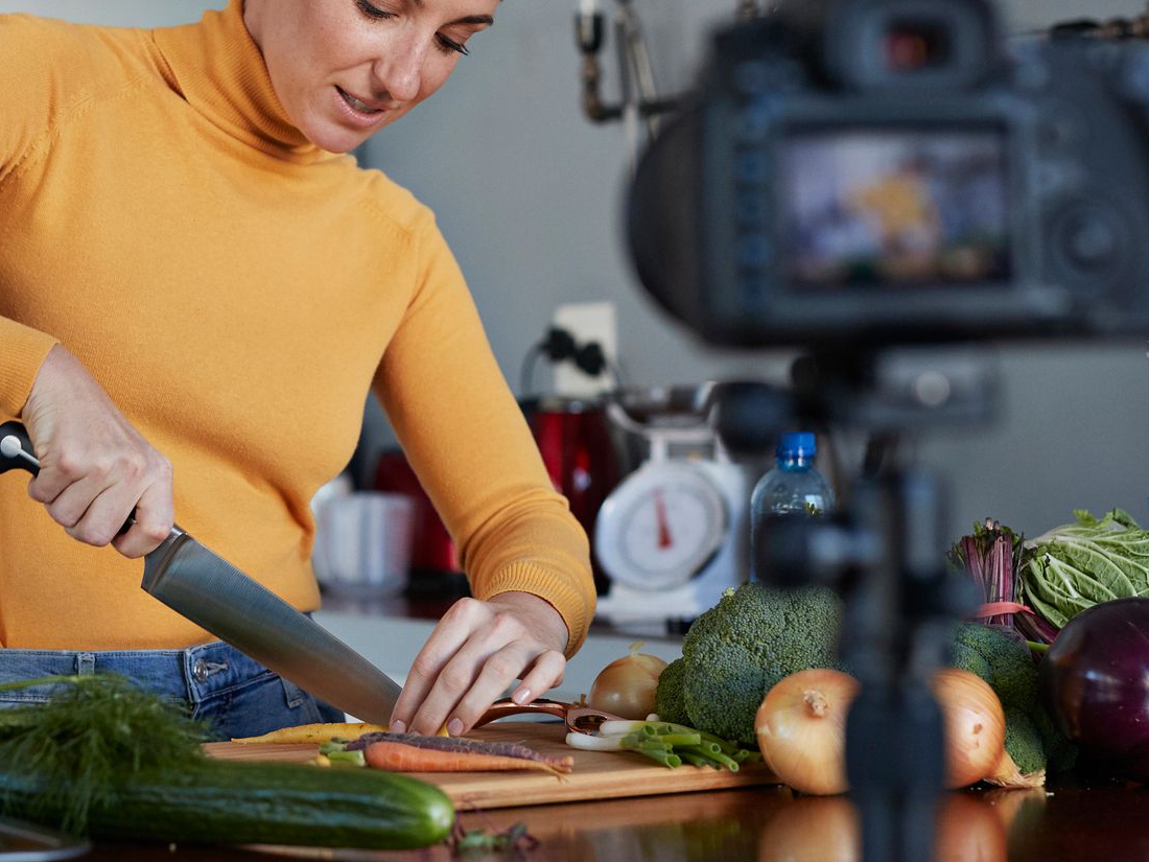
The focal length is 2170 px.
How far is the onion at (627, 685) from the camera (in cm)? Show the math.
Endpoints: (641, 644), (613, 715)
Actual size ≈ 4.9 cm
Size in the image = √((641 - 613)² + (715 - 644)²) = 76 px
Distance = focal length · actual size / size in the image = 2170 · 4.9 / 76 = 139.9 cm
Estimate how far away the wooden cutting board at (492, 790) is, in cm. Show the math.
Endpoints: (207, 748), (776, 779)
Actual size ≈ 31.7 cm
Size in the image = √((776 - 207)² + (779 - 748)²) = 570 px
Distance = focal length · actual size / size in the image = 2170 · 31.7 / 570 = 120.7 cm
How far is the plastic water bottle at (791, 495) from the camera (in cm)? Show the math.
Endpoints: (810, 432), (758, 544)
Actual size ≈ 9.7 cm
Size in the image = √((810 - 758)² + (544 - 432)²) = 123 px
Distance = focal length · actual size / size in the image = 2170 · 9.7 / 123 = 171.1 cm
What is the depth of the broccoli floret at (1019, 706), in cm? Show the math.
Endpoints: (967, 621), (1064, 773)
Actual size ≈ 10.7 cm
Size in the image = √((1064 - 967)² + (773 - 621)²) = 180 px
Distance = focal length · actual size / size in the image = 2170 · 10.7 / 180 = 129.0 cm
